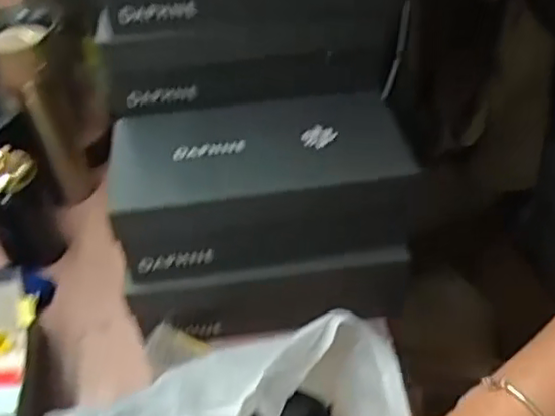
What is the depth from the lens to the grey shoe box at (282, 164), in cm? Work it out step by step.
Edge pixels: (108, 187), (394, 118)
True size parallel to the image plane: about 30.8 cm
Size in pixels = sqrt((394 - 108)^2 + (187 - 118)^2) = 294 px
Focal length: about 640 px
Depth = focal length * true size / size in pixels = 640 * 30.8 / 294 = 67.0 cm
